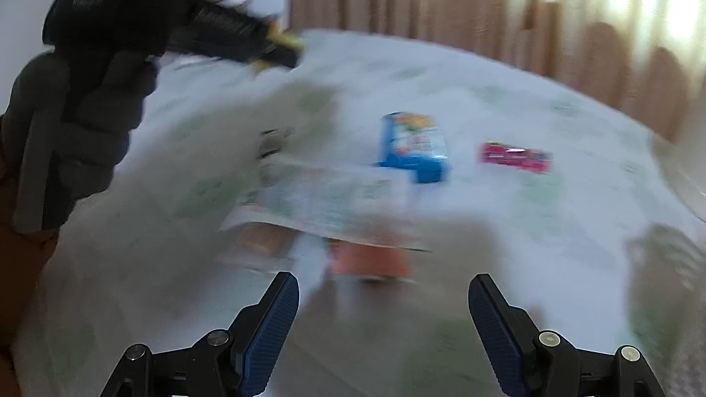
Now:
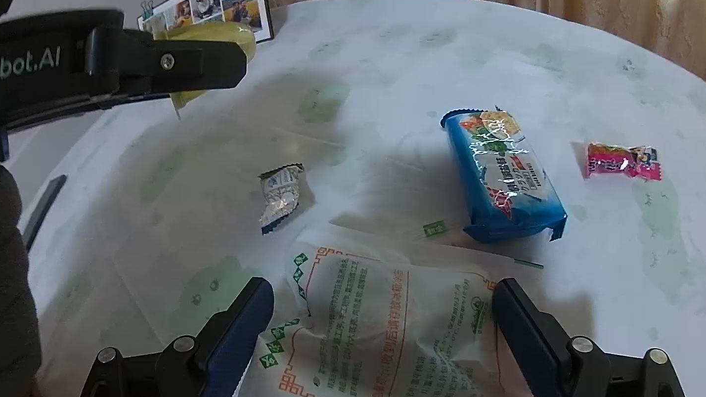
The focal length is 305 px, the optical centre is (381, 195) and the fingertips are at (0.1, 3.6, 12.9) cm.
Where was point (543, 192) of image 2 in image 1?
[431, 153]
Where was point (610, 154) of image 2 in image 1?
[504, 151]
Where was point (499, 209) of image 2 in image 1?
[397, 155]
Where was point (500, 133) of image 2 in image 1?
[419, 125]
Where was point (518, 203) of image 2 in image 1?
[409, 154]
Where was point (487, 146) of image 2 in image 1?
[405, 129]
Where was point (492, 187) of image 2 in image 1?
[398, 146]
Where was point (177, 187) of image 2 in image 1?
[198, 135]
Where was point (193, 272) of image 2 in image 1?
[201, 179]
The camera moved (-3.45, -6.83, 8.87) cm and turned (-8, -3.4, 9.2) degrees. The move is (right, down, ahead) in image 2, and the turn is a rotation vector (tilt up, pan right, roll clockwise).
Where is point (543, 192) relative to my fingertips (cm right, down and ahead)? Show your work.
In image 1: (431, 153)
Lens distortion: too large to triangulate
Depth by eye ≈ 13.2 cm
Right of the camera ≈ 7.8 cm
Down from the camera ≈ -0.2 cm
Offset = (right, down, depth) − fingertips = (7.8, -0.2, 13.2) − (0.1, 3.6, 12.9) = (7.7, -3.8, 0.3) cm
If I closed now, would that point be between the fingertips? no
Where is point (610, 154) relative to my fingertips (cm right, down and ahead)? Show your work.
In image 1: (504, 151)
Lens distortion: too large to triangulate
Depth by eye ≈ 15.2 cm
Right of the camera ≈ 14.5 cm
Down from the camera ≈ -2.6 cm
Offset = (right, down, depth) − fingertips = (14.5, -2.6, 15.2) − (0.1, 3.6, 12.9) = (14.4, -6.2, 2.3) cm
If I closed now, would that point be between the fingertips? no
